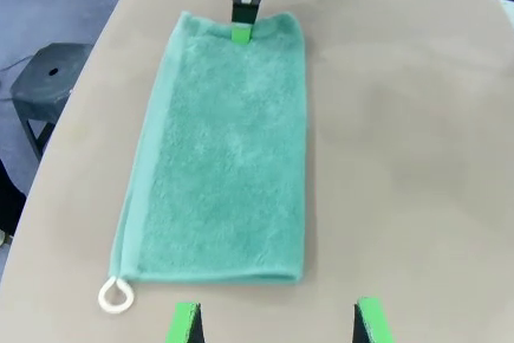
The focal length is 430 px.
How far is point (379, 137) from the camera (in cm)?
42.9
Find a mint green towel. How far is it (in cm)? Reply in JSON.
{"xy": [214, 204], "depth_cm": 39.0}
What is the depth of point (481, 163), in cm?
41.4
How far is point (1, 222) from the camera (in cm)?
113.5
